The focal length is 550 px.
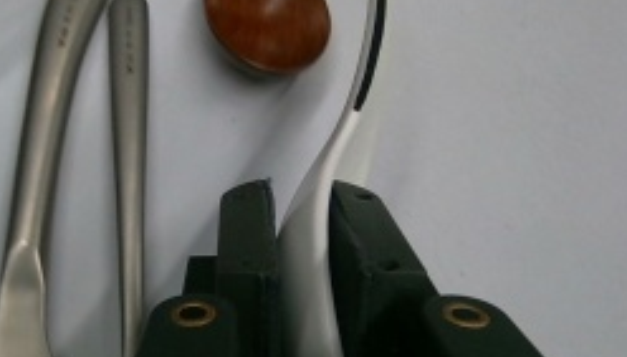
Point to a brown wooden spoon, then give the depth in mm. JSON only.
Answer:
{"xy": [269, 8], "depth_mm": 177}

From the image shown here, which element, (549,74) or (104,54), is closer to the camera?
(104,54)

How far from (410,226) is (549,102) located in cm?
7.9

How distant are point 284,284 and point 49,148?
0.304 ft

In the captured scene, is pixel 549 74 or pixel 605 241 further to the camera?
pixel 549 74

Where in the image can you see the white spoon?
(357, 79)

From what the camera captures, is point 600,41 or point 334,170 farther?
point 600,41

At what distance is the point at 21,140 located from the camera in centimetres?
14.5

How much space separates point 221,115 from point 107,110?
0.115 ft

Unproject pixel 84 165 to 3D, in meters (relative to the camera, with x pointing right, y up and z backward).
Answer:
(-0.066, 0.004, -0.152)

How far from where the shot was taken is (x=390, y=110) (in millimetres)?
188

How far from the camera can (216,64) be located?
181 millimetres

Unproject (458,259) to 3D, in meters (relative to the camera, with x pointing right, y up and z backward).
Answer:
(0.042, -0.024, -0.166)

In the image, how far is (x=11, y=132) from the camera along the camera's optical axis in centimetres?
15.1

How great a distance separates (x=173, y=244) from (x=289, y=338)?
0.233ft

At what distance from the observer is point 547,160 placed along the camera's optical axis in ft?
0.63

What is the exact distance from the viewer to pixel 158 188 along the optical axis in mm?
154

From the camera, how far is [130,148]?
0.506ft

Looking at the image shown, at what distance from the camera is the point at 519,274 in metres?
0.17
